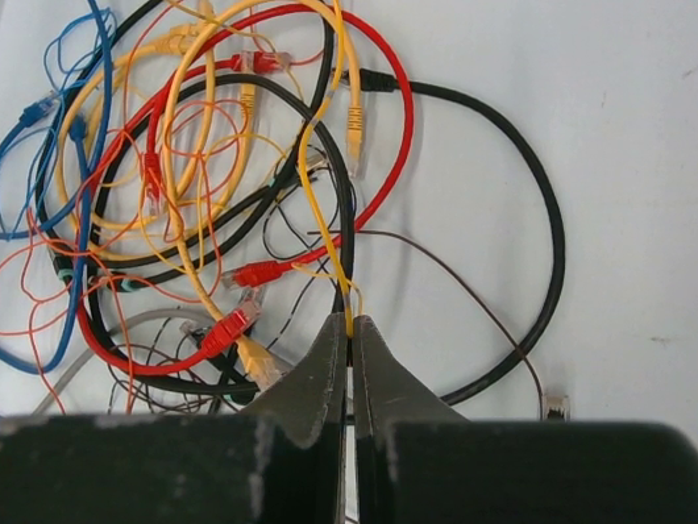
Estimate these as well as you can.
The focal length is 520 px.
[request] Which object, the surface at (318, 70) or the surface at (339, 436), has more distance to the camera? Reply in plain English.
[reply] Comparing the surface at (318, 70) with the surface at (339, 436), the object at greater depth is the surface at (318, 70).
[request] How far apart are the surface at (339, 436) and the surface at (420, 273) in real space, point to point? Reply in plain English.
[reply] From the surface at (339, 436) to the surface at (420, 273) it is 229 millimetres.
[request] I need to know which of the surface at (54, 469) and the surface at (523, 138) is farther from the camera. Reply in plain English.
[reply] Of the two, the surface at (54, 469) and the surface at (523, 138), the farther is the surface at (523, 138).
[request] I'd like the distance from the camera to the surface at (483, 331). Reply in plain English.
[reply] From where the picture was taken, the surface at (483, 331) is about 275 millimetres away.
[request] How far would I have to move to get from the surface at (643, 146) to the surface at (483, 331) in a straight line? Reply in plain English.
[reply] The real-world distance between the surface at (643, 146) and the surface at (483, 331) is approximately 124 millimetres.
[request] Looking at this photo, what's the depth of the surface at (420, 273)? Reply in plain English.
[reply] The camera sees the surface at (420, 273) at a depth of 296 millimetres.
[request] How far away does the surface at (643, 146) sit from the point where this was shot? Reply in plain English.
[reply] Looking through the camera, the surface at (643, 146) is about 259 millimetres away.
